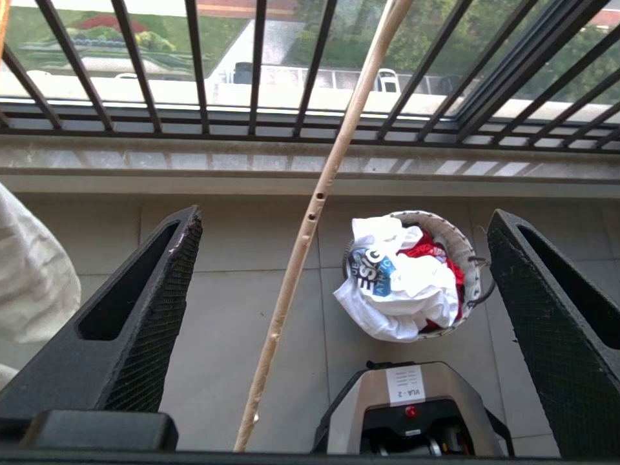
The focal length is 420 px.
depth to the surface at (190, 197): 138.1 cm.
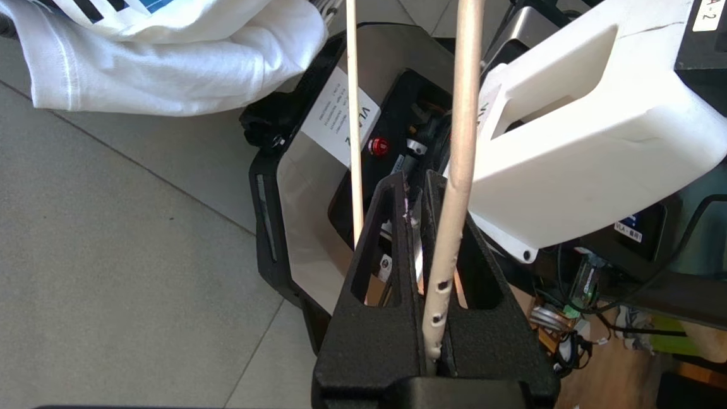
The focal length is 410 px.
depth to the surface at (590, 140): 25.0 cm.
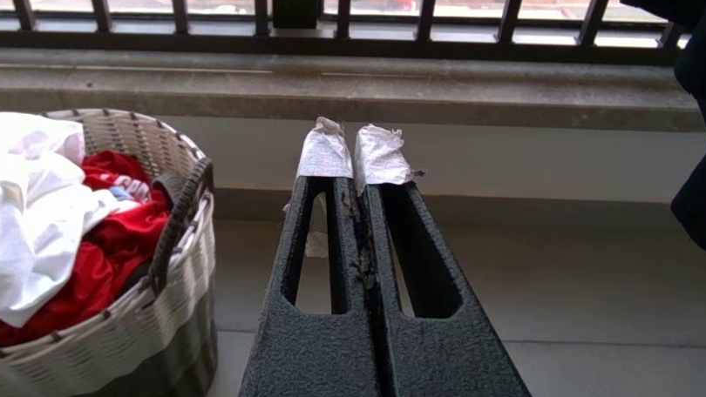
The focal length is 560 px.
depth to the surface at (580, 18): 92.1 cm.
